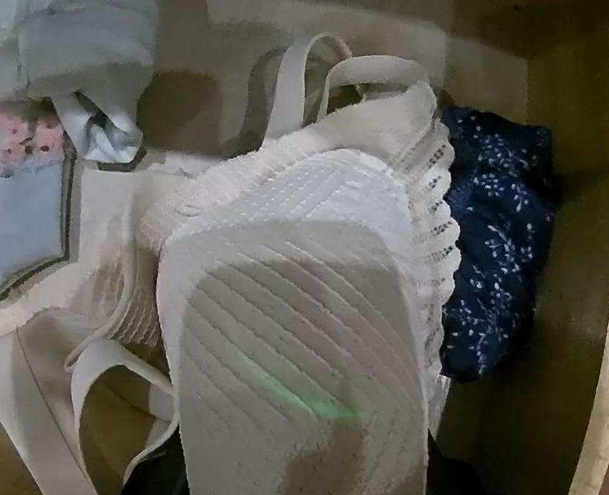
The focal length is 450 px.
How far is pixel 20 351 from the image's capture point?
0.10 m

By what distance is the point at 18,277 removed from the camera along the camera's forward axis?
0.15m

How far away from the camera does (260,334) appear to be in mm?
80

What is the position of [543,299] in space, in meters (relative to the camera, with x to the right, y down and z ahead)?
(0.073, 0.014, 0.123)

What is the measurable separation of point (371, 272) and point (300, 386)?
1.05 inches

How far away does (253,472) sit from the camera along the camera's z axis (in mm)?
72

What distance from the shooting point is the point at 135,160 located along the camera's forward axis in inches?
6.60

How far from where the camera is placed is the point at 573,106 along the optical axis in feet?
0.41

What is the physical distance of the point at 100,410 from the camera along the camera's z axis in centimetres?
9.9

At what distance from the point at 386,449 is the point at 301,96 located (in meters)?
0.11

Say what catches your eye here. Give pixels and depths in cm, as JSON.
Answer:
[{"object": "white ribbed bra", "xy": [299, 338], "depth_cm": 7.9}]

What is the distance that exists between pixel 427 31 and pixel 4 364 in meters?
0.20

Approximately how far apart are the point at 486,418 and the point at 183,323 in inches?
4.49

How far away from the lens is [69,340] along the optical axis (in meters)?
0.11

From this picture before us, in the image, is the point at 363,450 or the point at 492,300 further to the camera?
the point at 492,300

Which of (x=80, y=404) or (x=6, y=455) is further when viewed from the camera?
(x=6, y=455)

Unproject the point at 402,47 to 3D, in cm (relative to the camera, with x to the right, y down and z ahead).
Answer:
(4.1, -8.6, 17.4)
